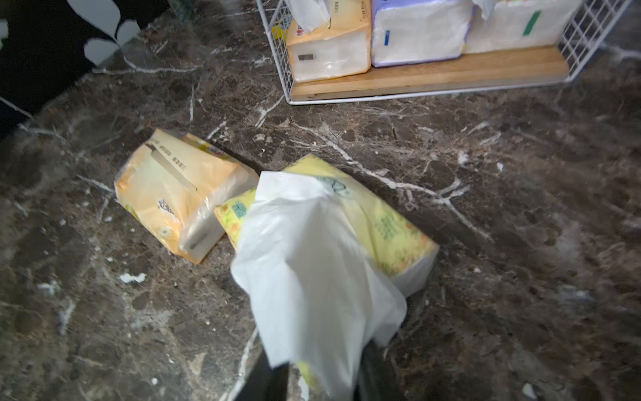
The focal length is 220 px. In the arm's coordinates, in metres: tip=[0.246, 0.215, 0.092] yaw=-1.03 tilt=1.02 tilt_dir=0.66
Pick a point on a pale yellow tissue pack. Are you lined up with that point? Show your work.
Pale yellow tissue pack: at (179, 176)
Going straight down, the gripper lands at: (339, 342)
Offset right in the image ~ -0.130 m
Offset up in the image ~ 0.114 m
Image right, in the arm's axes = (cos(yaw), sin(yaw)) = (cos(-1.03), sin(-1.03)) = (0.515, -0.857)
Image up, in the arm's axes = (-sin(yaw), cos(yaw)) = (0.857, 0.515)
Move = offset right * image right + offset up * image up = -0.130 * (0.515, -0.857) + 0.114 * (0.857, 0.515) = (0.031, 0.170) m
Target = tip + move = (0.246, 0.215) + (0.031, 0.170) = (0.277, 0.385) m
Distance to move = sqrt(0.031**2 + 0.170**2) = 0.173 m
Lined up (within 0.02 m)? 0.173 >= 0.02, so no
